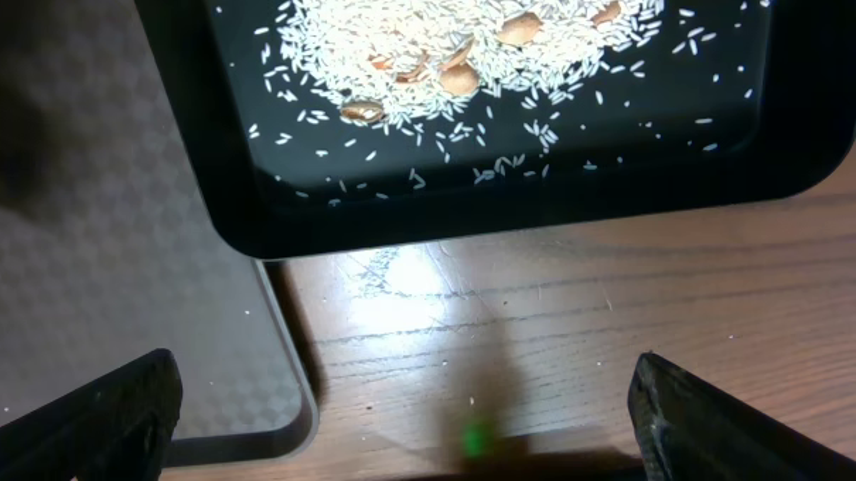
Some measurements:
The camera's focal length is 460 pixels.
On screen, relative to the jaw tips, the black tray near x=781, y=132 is higher.
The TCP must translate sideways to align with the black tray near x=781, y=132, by 17.1 centimetres to the right.
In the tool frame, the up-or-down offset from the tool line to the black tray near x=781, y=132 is 2.4 centimetres up.
